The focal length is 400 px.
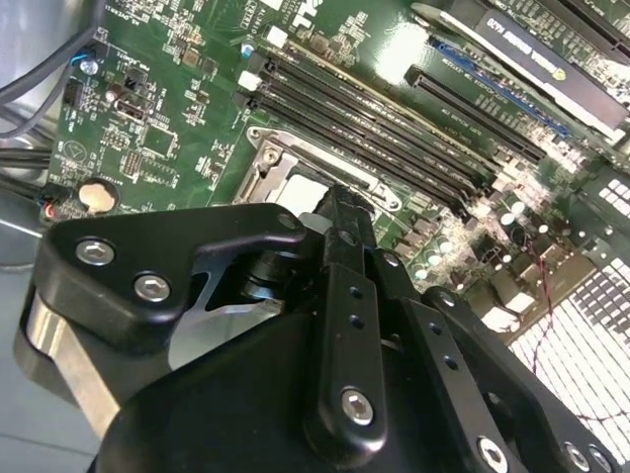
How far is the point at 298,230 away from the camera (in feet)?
0.37

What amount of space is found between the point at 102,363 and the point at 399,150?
191mm

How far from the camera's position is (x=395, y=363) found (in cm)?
8.7

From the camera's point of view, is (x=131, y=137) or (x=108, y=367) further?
(x=131, y=137)

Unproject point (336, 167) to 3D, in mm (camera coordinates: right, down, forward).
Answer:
(12, -40, 230)

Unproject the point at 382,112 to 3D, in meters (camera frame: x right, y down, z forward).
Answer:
(0.036, -0.066, 0.213)

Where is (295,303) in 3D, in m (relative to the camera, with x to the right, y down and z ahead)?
(-0.005, 0.018, 0.109)

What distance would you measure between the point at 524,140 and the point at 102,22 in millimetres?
221

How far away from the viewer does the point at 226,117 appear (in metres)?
0.21

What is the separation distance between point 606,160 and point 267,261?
23.0 cm

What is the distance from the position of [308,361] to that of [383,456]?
0.02m

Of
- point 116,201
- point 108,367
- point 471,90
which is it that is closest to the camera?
point 108,367

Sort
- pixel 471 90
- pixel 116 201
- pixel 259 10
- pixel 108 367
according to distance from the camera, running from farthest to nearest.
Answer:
pixel 116 201 > pixel 471 90 > pixel 259 10 > pixel 108 367

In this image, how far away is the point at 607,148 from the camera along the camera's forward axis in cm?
15.2

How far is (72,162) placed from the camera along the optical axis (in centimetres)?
22.7

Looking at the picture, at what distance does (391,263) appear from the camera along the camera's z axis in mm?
125

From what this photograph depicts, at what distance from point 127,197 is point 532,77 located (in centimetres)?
21.7

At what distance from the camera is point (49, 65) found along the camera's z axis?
0.540 feet

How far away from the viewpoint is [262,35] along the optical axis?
19.1cm

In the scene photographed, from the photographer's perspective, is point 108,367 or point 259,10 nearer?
point 108,367

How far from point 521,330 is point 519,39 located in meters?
0.20

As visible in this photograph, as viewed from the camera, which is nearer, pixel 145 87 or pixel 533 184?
pixel 145 87

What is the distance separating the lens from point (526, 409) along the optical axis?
8.7 centimetres
